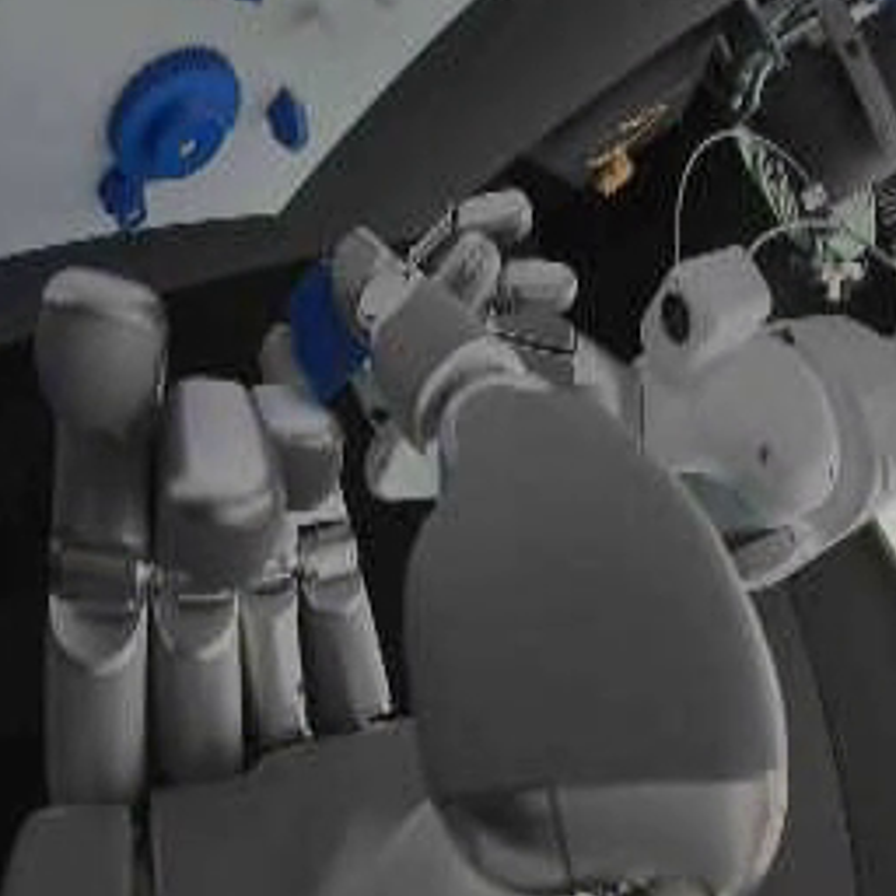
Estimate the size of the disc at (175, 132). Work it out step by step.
Real span ~ 4.3 cm
Opposite edges: (175, 54), (175, 176)
Apparent span = 176 - 54 = 122 px
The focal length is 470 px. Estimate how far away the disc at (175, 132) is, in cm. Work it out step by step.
Depth = focal length * real span / apparent span = 470 * 4.3 / 122 = 16.6 cm
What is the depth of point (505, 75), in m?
0.35
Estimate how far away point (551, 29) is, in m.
0.31
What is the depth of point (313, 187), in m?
0.35
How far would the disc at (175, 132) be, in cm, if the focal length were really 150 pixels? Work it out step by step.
Depth = focal length * real span / apparent span = 150 * 4.3 / 122 = 5.3 cm
